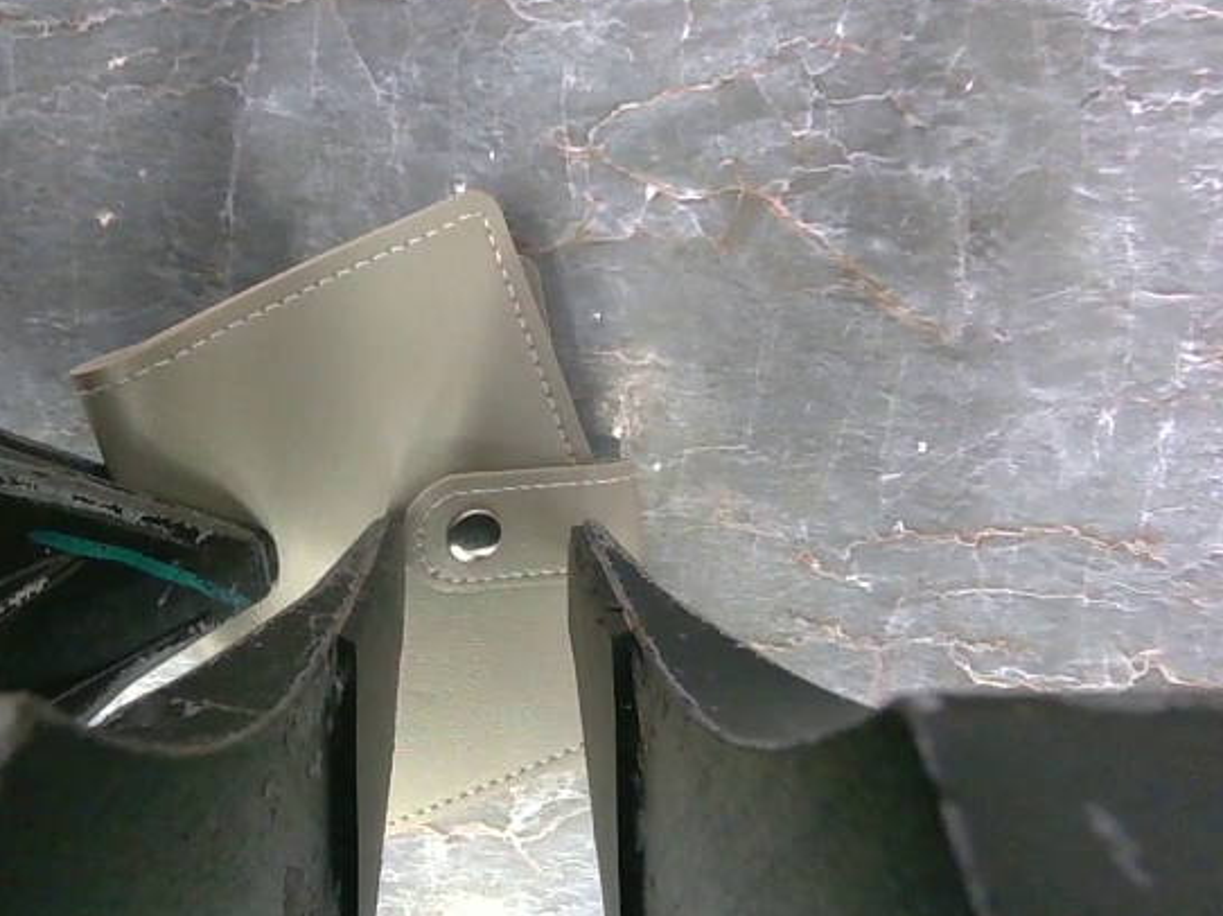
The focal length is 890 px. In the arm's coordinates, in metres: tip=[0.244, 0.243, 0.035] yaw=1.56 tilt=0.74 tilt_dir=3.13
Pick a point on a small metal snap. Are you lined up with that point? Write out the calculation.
Small metal snap: at (474, 535)
Spot straight below the gripper: (486, 540)
Gap right in the picture ≈ -0.002 m
Gap up in the picture ≈ 0.001 m
Picture right, in the arm's axes = (cos(yaw), sin(yaw)) = (cos(1.56), sin(1.56)) = (0.011, 1.000)
Picture up, in the arm's axes = (-sin(yaw), cos(yaw)) = (-1.000, 0.011)
Move = gap right × picture right + gap up × picture up = -0.002 × (0.011, 1.000) + 0.001 × (-1.000, 0.011) = (-0.001, -0.002) m
New position = tip + move = (0.244, 0.243) + (-0.001, -0.002) = (0.243, 0.241) m
Length of the move = √((-0.001)² + (-0.002)²) = 0.002 m
Lined up (within 0.02 m)? 0.002 < 0.02, so yes
